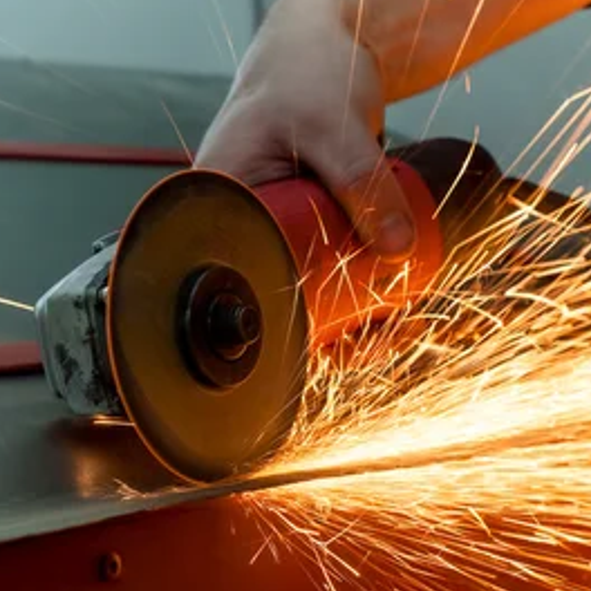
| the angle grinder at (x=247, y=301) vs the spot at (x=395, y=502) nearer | the angle grinder at (x=247, y=301) |
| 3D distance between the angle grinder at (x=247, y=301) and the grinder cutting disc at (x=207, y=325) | 0.023 m |
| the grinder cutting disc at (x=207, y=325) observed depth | 0.622 m |
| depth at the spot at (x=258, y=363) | 0.649 m |
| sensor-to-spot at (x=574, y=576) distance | 0.776 m |
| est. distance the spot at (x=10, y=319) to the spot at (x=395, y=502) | 0.207 m |
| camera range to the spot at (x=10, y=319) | 0.756 m |
